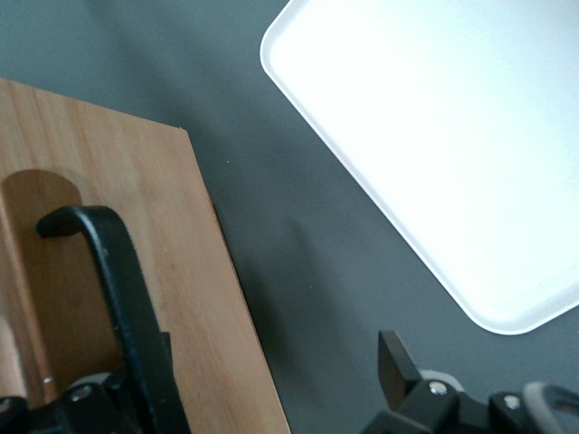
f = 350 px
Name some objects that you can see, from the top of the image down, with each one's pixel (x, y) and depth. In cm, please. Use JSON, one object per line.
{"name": "white plastic tray", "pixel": [459, 119], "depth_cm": 30.9}
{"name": "wooden box", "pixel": [56, 151], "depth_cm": 18.0}

